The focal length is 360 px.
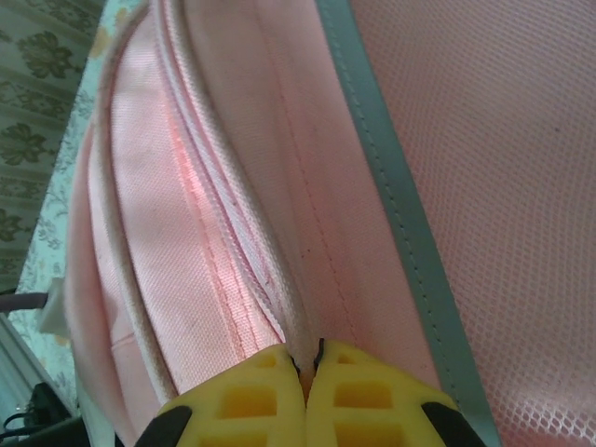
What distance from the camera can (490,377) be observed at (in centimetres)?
9.1

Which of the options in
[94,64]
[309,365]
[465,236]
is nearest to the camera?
[309,365]

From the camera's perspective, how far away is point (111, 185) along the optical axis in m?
0.119

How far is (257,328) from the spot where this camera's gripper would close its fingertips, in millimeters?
16

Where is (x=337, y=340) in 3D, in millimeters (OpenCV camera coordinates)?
(9, 29, 91)

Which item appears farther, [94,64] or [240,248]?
[94,64]

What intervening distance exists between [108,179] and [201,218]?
39 mm

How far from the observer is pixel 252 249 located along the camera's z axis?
3.25 inches

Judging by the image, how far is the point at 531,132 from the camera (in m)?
0.094

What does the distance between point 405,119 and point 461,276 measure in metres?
0.046

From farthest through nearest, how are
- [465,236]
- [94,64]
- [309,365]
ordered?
[94,64] → [465,236] → [309,365]

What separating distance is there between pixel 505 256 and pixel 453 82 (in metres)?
0.050

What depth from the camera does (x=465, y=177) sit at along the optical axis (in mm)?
98

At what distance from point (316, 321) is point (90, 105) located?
0.544 metres

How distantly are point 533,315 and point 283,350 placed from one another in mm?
63

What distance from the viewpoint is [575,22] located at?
0.308 feet

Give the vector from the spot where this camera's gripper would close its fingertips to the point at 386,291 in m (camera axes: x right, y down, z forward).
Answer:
(0.022, -0.017, 0.006)

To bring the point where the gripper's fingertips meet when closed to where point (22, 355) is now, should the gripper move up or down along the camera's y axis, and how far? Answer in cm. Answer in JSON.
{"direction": "down", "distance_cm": 16.2}

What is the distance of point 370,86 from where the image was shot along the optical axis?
107mm

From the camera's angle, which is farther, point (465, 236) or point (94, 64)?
point (94, 64)

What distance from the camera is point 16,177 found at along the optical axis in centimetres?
57.0

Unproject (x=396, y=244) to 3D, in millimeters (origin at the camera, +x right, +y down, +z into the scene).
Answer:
(27, 6, 102)

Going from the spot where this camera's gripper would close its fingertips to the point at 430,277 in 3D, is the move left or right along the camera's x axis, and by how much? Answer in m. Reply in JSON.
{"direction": "right", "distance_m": 0.034}

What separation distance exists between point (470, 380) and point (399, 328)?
0.070 feet

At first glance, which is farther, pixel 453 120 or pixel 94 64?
pixel 94 64

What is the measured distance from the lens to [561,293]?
8.9 centimetres

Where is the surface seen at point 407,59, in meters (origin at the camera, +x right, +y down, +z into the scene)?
(0.031, -0.048, 0.105)
